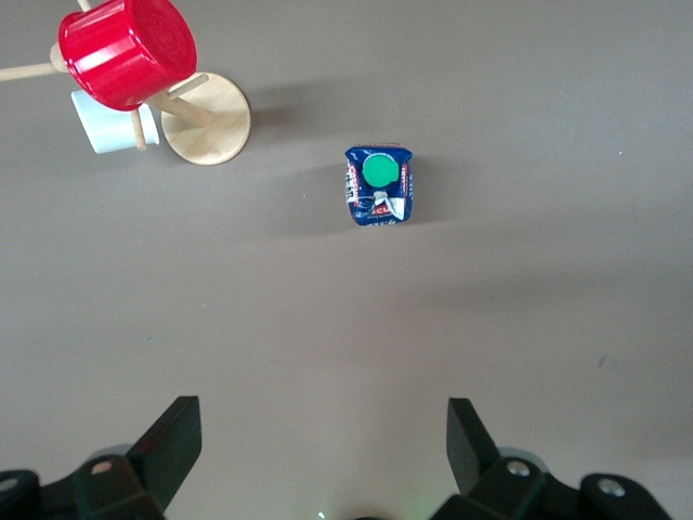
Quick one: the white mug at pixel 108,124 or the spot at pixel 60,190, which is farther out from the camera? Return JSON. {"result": "spot at pixel 60,190"}
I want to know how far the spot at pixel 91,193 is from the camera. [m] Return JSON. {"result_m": 0.622}
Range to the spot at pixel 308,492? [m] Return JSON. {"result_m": 0.703}
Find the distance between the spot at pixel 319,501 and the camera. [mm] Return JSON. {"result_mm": 705}
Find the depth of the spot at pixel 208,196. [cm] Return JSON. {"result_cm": 61.7}
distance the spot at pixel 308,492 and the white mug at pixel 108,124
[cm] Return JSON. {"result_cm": 62.1}
